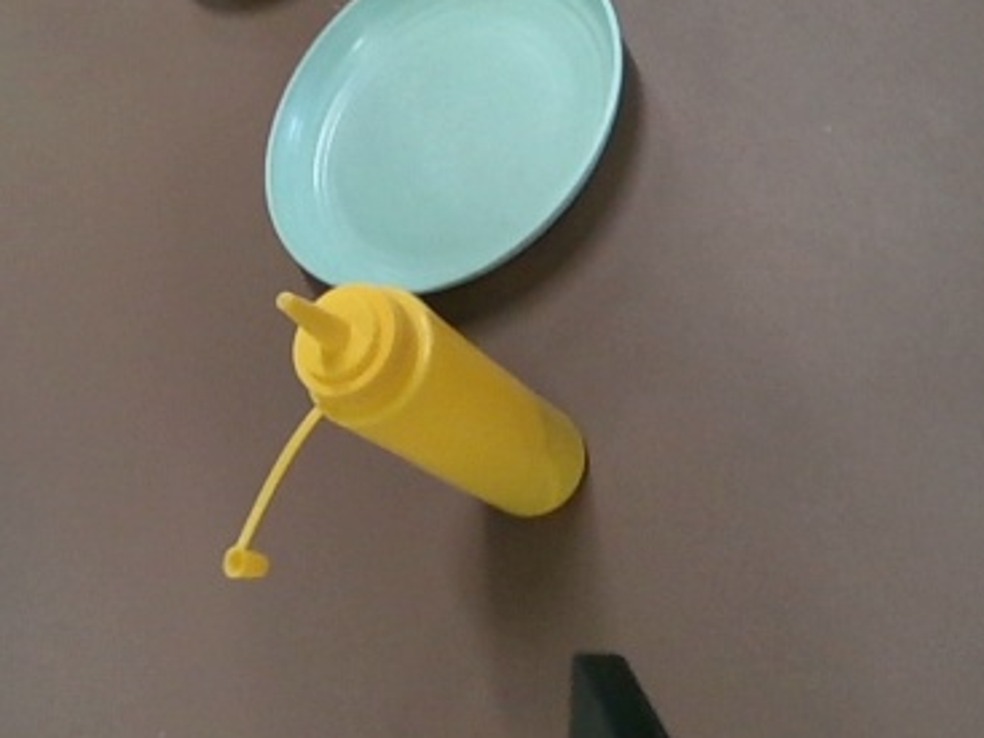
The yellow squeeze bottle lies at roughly 12in from the camera.
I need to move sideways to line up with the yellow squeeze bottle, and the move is 1in right.
